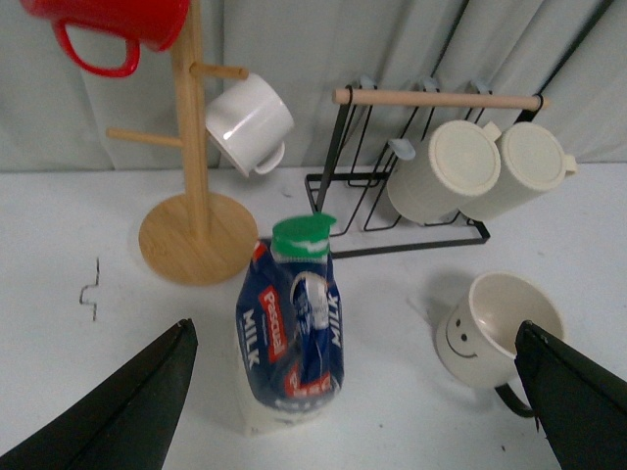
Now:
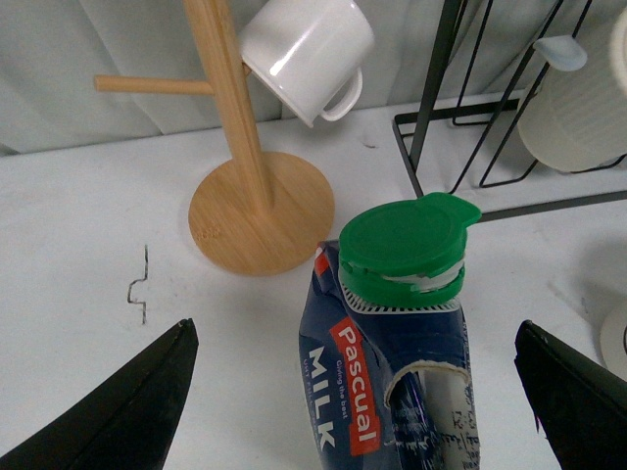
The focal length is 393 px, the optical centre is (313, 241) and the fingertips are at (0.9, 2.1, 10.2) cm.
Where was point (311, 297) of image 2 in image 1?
[248, 277]
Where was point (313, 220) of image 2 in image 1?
[241, 246]
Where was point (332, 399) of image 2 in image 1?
[258, 336]
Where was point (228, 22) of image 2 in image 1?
[202, 104]
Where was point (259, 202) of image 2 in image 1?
[200, 228]
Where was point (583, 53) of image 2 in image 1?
[413, 150]
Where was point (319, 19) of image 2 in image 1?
[259, 107]
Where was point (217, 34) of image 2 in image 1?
[194, 111]
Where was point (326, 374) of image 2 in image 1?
[255, 324]
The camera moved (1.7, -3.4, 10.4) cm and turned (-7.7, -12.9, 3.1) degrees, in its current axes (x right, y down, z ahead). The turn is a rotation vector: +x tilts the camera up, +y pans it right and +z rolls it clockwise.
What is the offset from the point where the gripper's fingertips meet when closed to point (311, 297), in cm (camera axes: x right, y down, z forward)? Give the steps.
In image 1: (248, 277)
Lens distortion: small
Without the rotation = (248, 277) rotated by (7.7, 12.9, -3.1) degrees = (338, 225)
Parallax in y = 225 − 297 = -72 px
Pixels from centre = 225 − 241 = -16 px
Depth = (focal length × move down − pixels from centre × move ahead) ÷ parallax = (393 × (-3.4) − (-16) × 10.4) ÷ (-72) = (-1336.2 − (-166.4)) ÷ (-72) = -1169.8 ÷ (-72) = 16.2 cm
Right of the camera = (x − centre x) × depth ÷ focal length = (311 − 313) × 16.2 ÷ 393 = -0.1 cm
Down from the camera = (y − centre y) × depth ÷ focal length = (297 − 241) × 16.2 ÷ 393 = 2.3 cm
From the fingertips = (right, down, depth) − fingertips = (-0.1, 2.3, 16.2) − (0.9, 2.1, 10.2) = (-1.0, 0.2, 6.0) cm
Is that point where the fingertips would close? no
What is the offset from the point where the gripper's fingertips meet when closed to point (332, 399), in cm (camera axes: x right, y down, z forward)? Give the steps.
In image 1: (258, 336)
Lens distortion: small
Without the rotation = (258, 336) rotated by (7.7, 12.9, -3.1) degrees = (351, 281)
Parallax in y = 281 − 399 = -118 px
Pixels from centre = 281 − 241 = 40 px
Depth = (focal length × move down − pixels from centre × move ahead) ÷ parallax = (393 × (-3.4) − 40 × 10.4) ÷ (-118) = (-1336.2 − 416) ÷ (-118) = -1752.2 ÷ (-118) = 14.8 cm
Right of the camera = (x − centre x) × depth ÷ focal length = (332 − 313) × 14.8 ÷ 393 = 0.7 cm
Down from the camera = (y − centre y) × depth ÷ focal length = (399 − 241) × 14.8 ÷ 393 = 6.0 cm
From the fingertips = (right, down, depth) − fingertips = (0.7, 6.0, 14.8) − (0.9, 2.1, 10.2) = (-0.2, 3.9, 4.6) cm
Is that point where the fingertips would close? no
